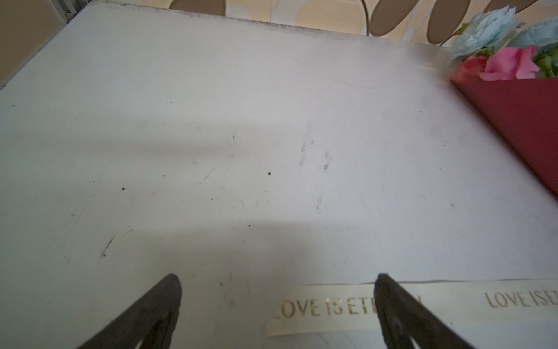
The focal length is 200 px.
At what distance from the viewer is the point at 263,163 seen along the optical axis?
0.185m

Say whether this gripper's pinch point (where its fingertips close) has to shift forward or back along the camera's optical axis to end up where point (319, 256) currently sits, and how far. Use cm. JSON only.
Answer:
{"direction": "forward", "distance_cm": 5.5}

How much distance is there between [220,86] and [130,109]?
0.096 m

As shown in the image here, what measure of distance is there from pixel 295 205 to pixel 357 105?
0.525 feet

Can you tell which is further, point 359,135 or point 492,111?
point 492,111

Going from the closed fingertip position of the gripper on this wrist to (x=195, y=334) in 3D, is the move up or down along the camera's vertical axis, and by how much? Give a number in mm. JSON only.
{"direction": "down", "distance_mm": 39}

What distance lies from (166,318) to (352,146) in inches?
7.94

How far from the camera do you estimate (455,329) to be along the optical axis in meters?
0.136

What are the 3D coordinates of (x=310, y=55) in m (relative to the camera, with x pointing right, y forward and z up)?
(0.050, 0.299, 0.170)

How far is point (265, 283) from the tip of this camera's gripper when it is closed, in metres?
0.046

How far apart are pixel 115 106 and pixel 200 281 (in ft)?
0.609

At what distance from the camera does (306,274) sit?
0.465 feet

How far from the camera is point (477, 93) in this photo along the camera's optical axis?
0.873ft

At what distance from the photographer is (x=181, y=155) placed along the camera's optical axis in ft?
0.584

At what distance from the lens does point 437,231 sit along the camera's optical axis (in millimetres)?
172

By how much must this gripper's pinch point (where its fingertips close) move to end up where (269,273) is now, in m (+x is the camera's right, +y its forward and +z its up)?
(-0.005, 0.044, -0.015)

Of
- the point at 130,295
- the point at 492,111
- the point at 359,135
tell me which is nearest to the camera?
the point at 130,295

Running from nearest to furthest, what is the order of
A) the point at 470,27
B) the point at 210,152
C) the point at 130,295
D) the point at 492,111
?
the point at 130,295, the point at 210,152, the point at 492,111, the point at 470,27

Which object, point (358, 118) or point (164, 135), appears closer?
point (164, 135)

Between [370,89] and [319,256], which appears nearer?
[319,256]

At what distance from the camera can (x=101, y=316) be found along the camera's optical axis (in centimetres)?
11.5

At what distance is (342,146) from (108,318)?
0.222m

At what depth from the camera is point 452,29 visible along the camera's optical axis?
1.253 ft

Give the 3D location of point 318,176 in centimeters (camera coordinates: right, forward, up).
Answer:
(3.9, 18.5, -0.3)

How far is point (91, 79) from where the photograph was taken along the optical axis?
21.3 centimetres

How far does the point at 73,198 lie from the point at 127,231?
51mm

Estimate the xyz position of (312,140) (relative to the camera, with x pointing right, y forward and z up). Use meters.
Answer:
(0.037, 0.208, 0.033)
